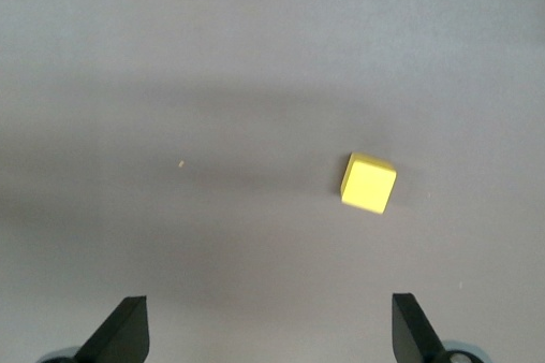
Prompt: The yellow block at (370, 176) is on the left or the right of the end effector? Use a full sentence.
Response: The lateral correction needed for the yellow block at (370, 176) is to the right.

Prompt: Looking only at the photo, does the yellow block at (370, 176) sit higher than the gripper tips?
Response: Yes.

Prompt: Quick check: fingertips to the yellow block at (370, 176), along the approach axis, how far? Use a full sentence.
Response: The along-axis distance from the fingertips to the yellow block at (370, 176) works out to 31.0 cm.

